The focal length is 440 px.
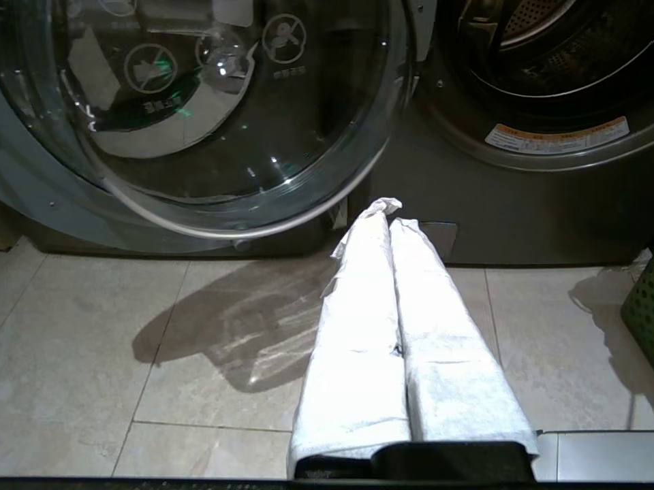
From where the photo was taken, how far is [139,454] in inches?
29.87

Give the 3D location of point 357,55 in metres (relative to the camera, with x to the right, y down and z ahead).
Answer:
(0.037, -0.224, 0.523)

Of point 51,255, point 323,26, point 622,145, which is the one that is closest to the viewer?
point 323,26

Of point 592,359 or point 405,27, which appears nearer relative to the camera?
point 405,27

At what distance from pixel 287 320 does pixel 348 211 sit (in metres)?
0.256

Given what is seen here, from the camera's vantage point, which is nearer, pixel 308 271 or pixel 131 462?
pixel 131 462

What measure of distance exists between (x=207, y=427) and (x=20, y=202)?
0.490m

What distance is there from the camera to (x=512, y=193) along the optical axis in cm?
81.3

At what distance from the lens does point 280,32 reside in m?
0.474

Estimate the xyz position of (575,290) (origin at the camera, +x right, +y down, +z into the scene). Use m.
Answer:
(0.545, 0.099, 0.942)

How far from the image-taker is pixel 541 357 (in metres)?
0.845

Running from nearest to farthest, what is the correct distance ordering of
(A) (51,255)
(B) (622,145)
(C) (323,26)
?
(C) (323,26)
(B) (622,145)
(A) (51,255)

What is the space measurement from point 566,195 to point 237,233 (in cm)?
64.1

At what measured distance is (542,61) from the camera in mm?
1050

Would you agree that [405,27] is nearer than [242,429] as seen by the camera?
Yes

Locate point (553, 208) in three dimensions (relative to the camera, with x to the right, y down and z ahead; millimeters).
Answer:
(438, -71, 837)

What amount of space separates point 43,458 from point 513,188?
0.946 meters

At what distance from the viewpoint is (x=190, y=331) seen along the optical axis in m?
0.906

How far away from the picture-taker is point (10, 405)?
0.826 m

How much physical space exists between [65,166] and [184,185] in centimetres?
12.0

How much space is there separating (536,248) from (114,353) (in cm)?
88.3

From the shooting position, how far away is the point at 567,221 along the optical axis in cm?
86.5

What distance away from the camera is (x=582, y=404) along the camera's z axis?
2.564 ft
